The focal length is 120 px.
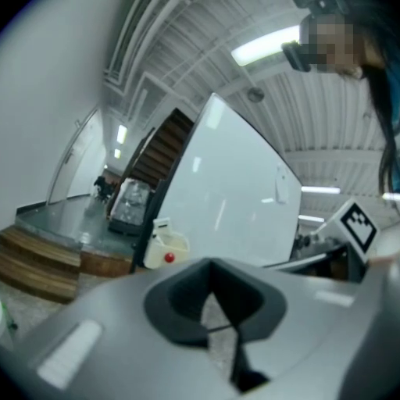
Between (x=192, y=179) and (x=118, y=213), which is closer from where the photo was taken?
(x=192, y=179)

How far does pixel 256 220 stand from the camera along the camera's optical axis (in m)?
0.65

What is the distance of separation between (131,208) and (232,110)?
2449 mm

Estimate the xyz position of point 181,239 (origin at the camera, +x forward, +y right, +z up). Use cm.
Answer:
(42.0, -6.8, -14.8)

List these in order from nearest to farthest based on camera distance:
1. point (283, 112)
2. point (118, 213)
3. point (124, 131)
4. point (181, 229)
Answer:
point (181, 229), point (283, 112), point (118, 213), point (124, 131)

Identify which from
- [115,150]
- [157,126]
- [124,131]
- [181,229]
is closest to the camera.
[181,229]

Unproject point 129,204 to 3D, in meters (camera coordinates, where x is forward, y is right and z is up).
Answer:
(2.282, -1.454, -0.090)

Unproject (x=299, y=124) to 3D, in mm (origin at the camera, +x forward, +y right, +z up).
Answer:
(1323, 1586, 1246)

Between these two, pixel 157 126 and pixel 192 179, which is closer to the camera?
pixel 192 179

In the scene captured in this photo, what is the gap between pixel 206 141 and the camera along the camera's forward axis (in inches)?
20.29

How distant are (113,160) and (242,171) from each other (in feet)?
19.38

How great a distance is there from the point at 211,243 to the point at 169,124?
8.024 feet

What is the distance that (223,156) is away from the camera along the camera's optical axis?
0.55 metres

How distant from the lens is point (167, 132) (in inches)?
89.29

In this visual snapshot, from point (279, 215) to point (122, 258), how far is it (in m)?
1.76

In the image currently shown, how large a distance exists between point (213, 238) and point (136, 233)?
7.370 feet

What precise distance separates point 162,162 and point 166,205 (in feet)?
9.01

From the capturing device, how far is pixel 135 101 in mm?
1769

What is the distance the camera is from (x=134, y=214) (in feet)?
7.60

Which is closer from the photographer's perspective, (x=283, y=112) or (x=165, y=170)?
(x=283, y=112)

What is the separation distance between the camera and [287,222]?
83.3 cm

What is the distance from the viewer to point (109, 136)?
3.50m

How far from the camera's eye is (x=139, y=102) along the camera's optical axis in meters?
1.75
